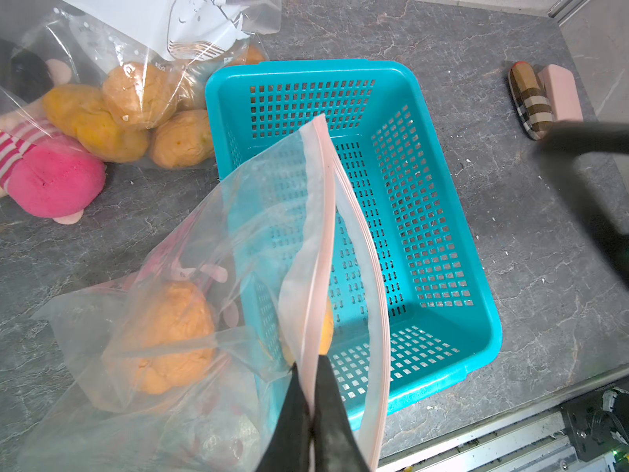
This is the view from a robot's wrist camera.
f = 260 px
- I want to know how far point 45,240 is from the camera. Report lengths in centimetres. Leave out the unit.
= 30.0
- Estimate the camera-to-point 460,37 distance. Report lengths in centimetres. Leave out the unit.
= 53.7
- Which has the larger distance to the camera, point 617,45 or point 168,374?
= point 617,45
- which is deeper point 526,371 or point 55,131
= point 526,371
